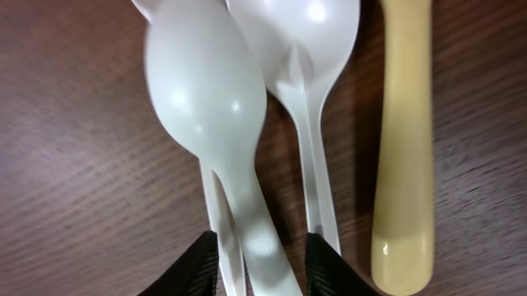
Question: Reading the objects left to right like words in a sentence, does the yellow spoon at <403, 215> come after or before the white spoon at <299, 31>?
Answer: after

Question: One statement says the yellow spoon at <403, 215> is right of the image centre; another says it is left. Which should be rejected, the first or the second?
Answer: the second

